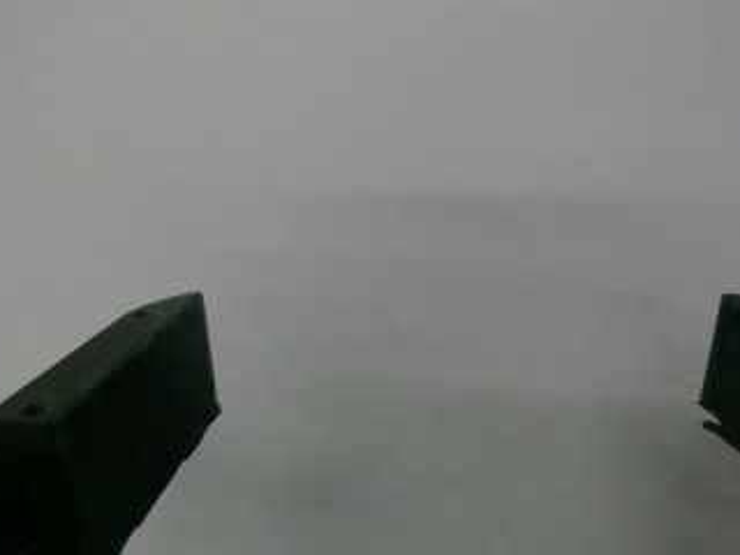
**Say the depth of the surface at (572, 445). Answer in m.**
0.117 meters

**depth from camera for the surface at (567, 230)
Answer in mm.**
146 millimeters

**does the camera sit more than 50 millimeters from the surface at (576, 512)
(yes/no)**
yes

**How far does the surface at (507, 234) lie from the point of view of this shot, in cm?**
14.9 centimeters

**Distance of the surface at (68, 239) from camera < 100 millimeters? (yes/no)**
no

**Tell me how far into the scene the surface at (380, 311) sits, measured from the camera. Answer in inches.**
5.6 inches

